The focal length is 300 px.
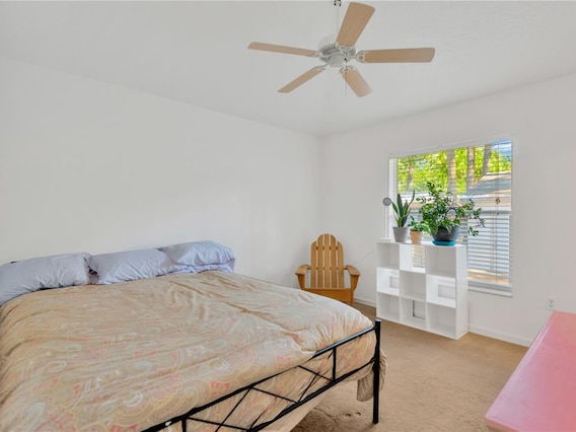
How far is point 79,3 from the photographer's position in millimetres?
1928

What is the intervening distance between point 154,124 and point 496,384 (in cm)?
385

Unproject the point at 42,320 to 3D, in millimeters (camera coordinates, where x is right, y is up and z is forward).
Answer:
(-1279, -548, 1641)

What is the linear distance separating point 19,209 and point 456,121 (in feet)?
14.0

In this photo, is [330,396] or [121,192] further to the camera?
[121,192]

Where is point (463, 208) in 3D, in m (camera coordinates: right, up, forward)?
(1.83, 0.08, 3.08)

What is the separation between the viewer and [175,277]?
110 inches

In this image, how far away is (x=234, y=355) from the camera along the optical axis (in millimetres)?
1275

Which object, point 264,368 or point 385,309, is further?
point 385,309

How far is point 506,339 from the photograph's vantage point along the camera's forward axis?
2933mm

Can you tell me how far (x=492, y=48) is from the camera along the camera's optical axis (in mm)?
2218

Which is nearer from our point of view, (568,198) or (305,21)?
(305,21)

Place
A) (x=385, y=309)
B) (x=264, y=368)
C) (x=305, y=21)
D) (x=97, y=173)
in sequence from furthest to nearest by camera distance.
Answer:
(x=385, y=309), (x=97, y=173), (x=305, y=21), (x=264, y=368)

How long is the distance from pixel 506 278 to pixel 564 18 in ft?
7.36

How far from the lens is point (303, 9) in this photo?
6.20ft

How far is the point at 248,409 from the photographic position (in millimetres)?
1219

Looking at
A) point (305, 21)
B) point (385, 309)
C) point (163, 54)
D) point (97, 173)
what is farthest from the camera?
point (385, 309)

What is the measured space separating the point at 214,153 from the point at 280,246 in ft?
5.13

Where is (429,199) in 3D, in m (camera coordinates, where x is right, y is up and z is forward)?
(1.67, 0.20, 3.51)

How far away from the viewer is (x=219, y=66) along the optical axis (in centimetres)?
264

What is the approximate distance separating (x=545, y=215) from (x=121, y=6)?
3.76 m

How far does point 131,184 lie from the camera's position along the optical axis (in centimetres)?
314

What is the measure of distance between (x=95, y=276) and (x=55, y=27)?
1.86 meters
